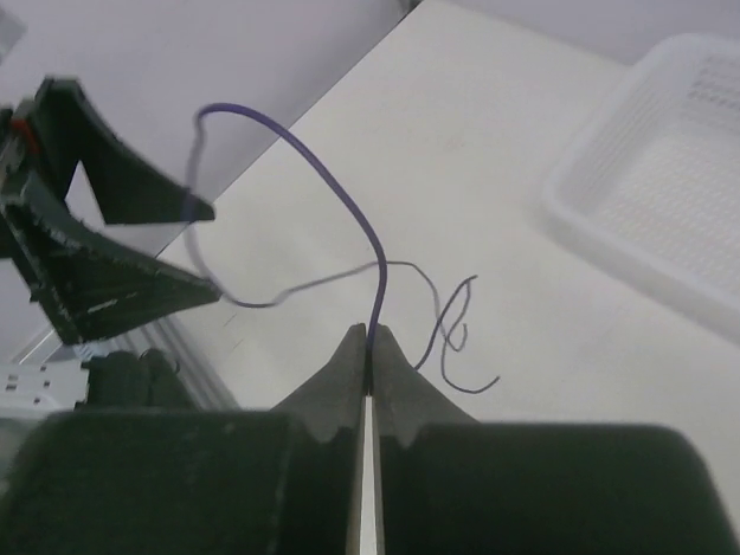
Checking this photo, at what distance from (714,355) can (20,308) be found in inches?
38.20

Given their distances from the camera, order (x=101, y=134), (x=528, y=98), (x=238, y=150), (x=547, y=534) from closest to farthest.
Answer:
(x=547, y=534)
(x=101, y=134)
(x=528, y=98)
(x=238, y=150)

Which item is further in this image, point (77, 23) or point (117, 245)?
point (77, 23)

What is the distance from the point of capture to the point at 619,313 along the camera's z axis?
0.51 meters

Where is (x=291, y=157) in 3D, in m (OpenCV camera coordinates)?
(-0.128, -0.199, 0.765)

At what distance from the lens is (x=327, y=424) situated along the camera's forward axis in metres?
0.07

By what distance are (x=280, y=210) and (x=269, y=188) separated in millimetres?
51

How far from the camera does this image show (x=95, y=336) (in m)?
0.26

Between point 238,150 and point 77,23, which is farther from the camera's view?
point 238,150

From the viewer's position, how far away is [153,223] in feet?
1.08

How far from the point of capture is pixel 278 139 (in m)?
0.81

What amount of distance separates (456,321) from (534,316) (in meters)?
0.09

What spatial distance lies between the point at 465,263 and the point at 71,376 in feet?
1.55

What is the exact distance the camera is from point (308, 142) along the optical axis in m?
0.77

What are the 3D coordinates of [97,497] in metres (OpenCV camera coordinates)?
(-0.018, 0.015, 0.031)

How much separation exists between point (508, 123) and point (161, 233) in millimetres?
610

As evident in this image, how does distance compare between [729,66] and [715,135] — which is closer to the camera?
[729,66]

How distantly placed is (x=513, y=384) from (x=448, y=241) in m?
0.20

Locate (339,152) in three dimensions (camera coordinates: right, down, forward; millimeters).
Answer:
(-48, -201, 738)

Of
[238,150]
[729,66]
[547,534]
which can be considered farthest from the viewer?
[238,150]

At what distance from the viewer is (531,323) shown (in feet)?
1.76

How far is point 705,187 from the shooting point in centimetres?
52.4

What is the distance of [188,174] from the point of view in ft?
2.65
